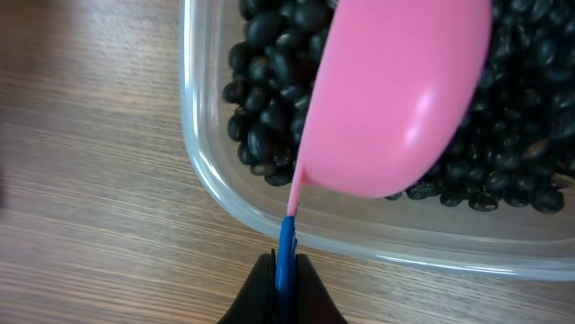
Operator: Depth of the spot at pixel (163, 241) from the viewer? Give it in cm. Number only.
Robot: 19.7
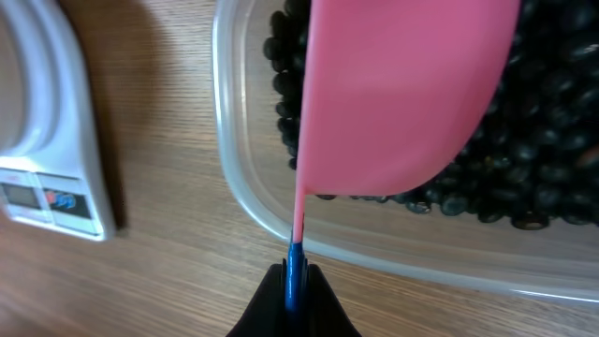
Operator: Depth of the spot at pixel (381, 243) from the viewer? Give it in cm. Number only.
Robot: 18.3
